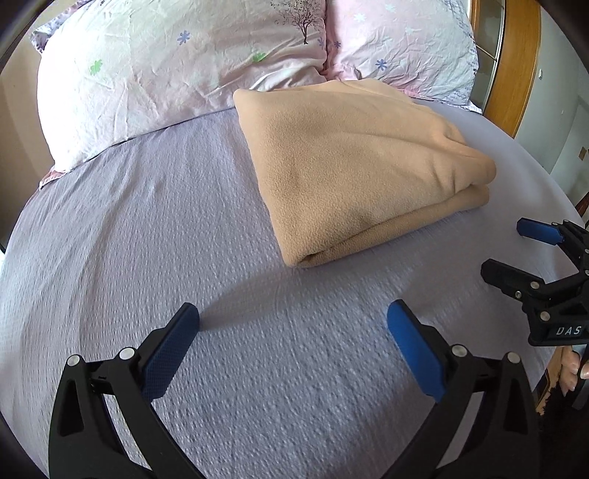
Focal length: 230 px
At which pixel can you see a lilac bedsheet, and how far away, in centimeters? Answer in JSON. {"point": [147, 228], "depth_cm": 14.8}
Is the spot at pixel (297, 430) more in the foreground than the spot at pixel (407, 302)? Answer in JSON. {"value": true}
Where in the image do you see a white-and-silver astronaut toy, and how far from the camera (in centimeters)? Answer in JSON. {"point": null, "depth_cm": null}
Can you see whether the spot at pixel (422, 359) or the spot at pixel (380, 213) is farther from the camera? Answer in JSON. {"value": "spot at pixel (380, 213)"}
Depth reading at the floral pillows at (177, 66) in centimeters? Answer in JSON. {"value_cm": 20.8}
